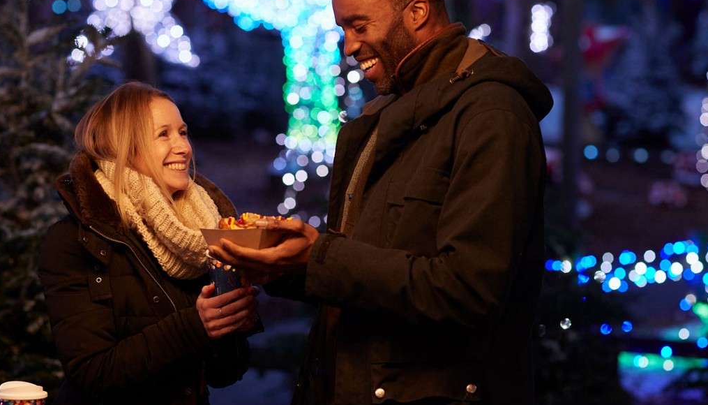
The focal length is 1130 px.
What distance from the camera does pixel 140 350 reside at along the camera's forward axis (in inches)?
131

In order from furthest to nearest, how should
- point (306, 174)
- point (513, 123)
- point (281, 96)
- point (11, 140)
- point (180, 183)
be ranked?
point (281, 96) > point (306, 174) > point (11, 140) > point (180, 183) > point (513, 123)

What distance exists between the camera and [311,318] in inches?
299

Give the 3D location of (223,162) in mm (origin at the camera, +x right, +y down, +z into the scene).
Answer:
(-2260, -695, 19466)

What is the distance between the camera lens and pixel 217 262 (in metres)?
3.25

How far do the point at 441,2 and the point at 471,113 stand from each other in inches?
19.7

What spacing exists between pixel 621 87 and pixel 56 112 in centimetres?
1874

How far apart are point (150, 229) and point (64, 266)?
0.93 feet

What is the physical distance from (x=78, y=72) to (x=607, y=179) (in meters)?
17.1

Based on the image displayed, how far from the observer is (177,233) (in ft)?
11.2

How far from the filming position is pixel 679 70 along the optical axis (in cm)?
2805

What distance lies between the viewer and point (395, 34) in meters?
3.20

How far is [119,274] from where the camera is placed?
3454mm

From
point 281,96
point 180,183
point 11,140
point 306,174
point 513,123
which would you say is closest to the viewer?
point 513,123

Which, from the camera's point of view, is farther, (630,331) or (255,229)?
(630,331)

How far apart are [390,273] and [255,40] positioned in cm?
1831

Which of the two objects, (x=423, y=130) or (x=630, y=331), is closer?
(x=423, y=130)

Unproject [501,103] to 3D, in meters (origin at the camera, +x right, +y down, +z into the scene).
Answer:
(0.38, -0.26, 2.93)

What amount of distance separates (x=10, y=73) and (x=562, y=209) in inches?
136

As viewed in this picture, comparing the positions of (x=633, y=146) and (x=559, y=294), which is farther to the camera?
(x=633, y=146)

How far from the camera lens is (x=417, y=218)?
9.64 feet

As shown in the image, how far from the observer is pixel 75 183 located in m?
3.49

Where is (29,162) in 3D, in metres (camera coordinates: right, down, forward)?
(-1.59, -0.20, 5.47)
